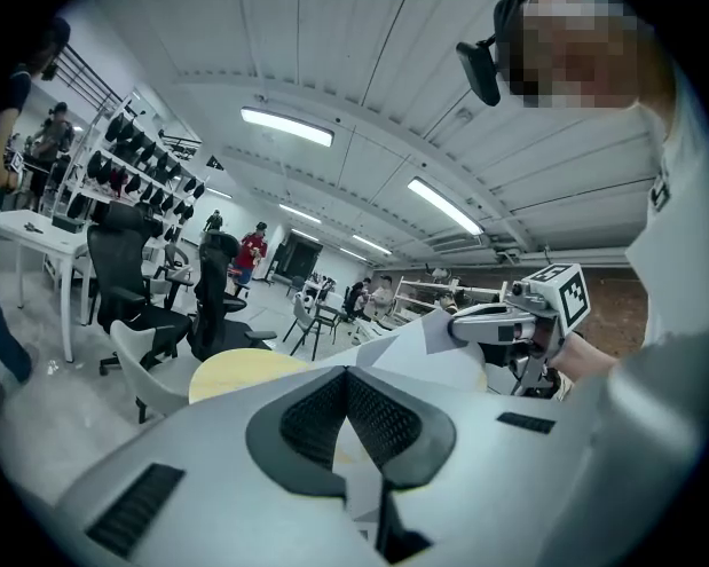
Q1. distance from camera to the surface at (x=369, y=146)?
A1. Looks like 1.78 m.

Q2. What is the distance between the camera and the surface at (x=206, y=262)?
A2. 0.82 m.

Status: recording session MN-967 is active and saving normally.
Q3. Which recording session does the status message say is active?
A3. The active recording session is MN-967.

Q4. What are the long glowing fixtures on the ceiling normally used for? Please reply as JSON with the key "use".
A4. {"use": "lighting the room"}

Q5. need distance the surface at (x=379, y=266) to the surface at (x=403, y=348)
A5. approx 5.15 m

Q6. Calculate the distance from the spot at (x=416, y=343) to the surface at (x=369, y=146).
A6. Straight line: 2.39 m.

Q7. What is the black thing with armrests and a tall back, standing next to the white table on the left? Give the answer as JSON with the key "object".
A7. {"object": "office chair"}

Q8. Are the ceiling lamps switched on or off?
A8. Switched on

